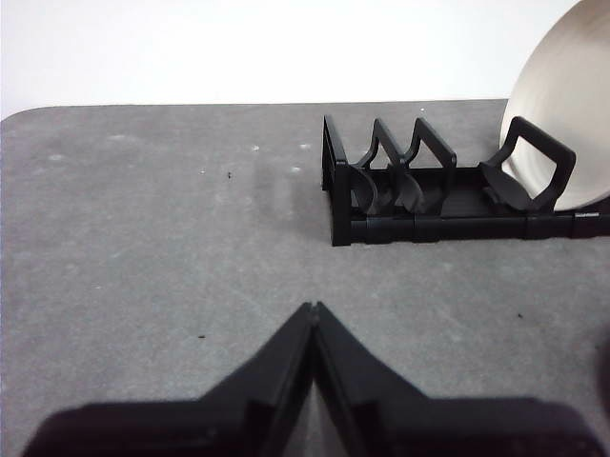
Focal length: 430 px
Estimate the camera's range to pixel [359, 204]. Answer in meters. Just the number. 0.406
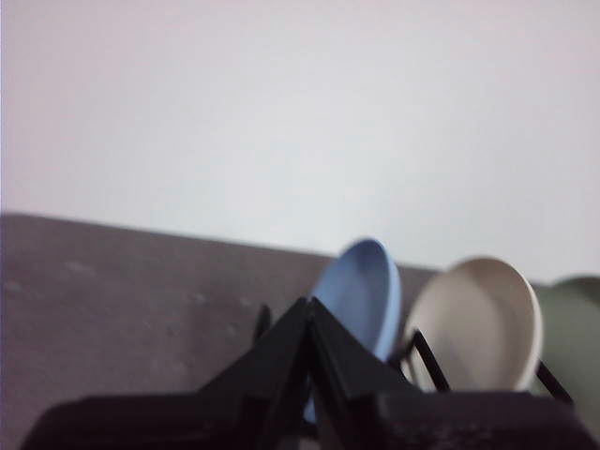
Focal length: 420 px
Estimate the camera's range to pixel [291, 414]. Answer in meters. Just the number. 0.095
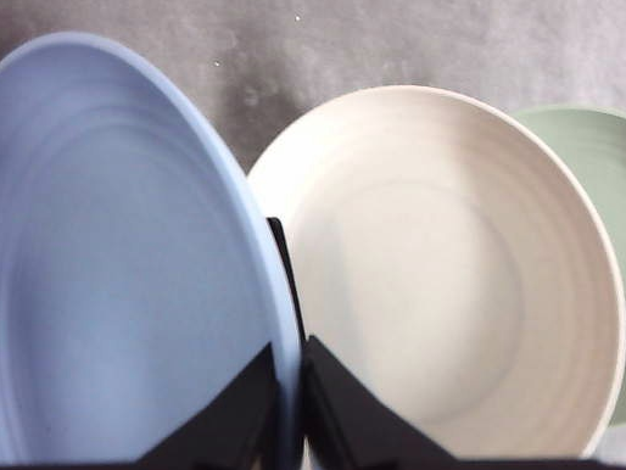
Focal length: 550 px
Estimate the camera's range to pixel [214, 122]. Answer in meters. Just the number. 0.359
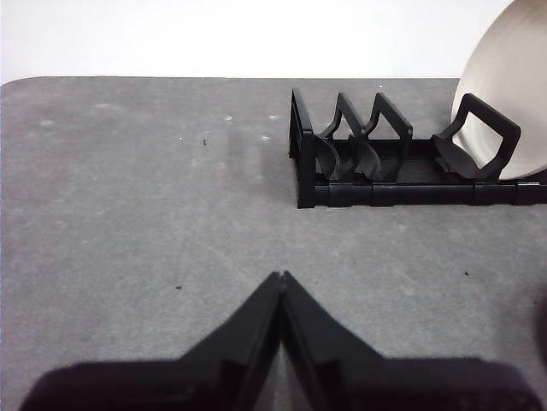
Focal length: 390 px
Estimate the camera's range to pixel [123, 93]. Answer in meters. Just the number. 0.608
